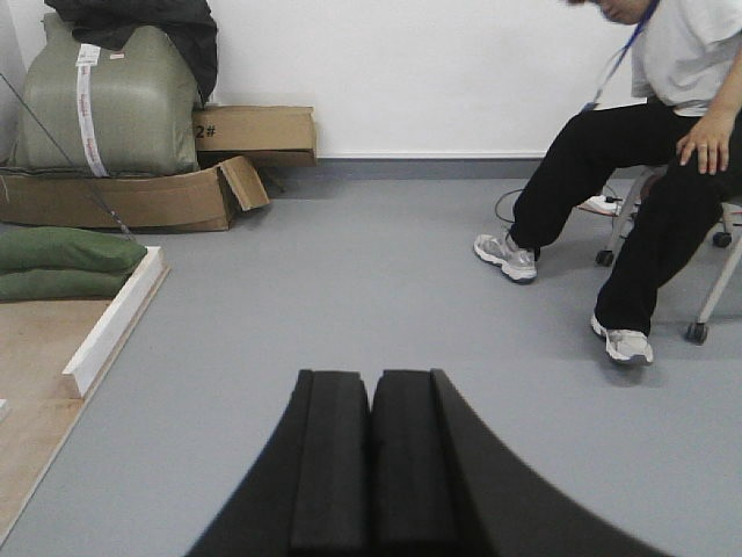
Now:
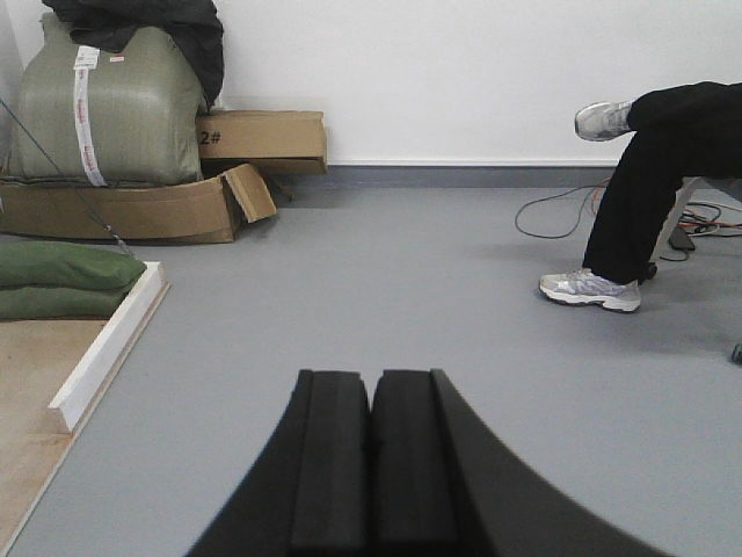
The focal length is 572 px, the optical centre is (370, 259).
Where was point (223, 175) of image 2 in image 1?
[218, 166]
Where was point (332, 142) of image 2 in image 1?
[321, 135]
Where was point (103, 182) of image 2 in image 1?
[105, 173]
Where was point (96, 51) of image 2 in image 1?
[97, 49]
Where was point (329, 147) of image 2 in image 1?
[319, 141]
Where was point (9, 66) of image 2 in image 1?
[10, 63]
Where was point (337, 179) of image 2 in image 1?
[327, 171]
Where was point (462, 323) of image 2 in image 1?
[443, 300]
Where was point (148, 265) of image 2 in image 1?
[150, 249]
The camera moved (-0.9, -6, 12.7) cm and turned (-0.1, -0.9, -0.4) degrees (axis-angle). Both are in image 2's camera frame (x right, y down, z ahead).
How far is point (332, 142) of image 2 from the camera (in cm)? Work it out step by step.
Match in image 1: (321, 135)
Lens distortion: small
With the camera's turn undone = (321, 135) rotated by (0.1, 0.9, 0.4) degrees = (331, 134)
Disparity in y = 134 - 142 = -8 px, too small to triangulate
Estimated depth ~ 255.2 cm
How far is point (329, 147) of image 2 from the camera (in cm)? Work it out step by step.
Match in image 1: (319, 141)
Lens distortion: small
With the camera's turn undone = (319, 141) rotated by (0.1, 0.9, 0.4) degrees = (329, 140)
Disparity in y = 140 - 147 = -7 px, too small to triangulate
Estimated depth ~ 256.6 cm
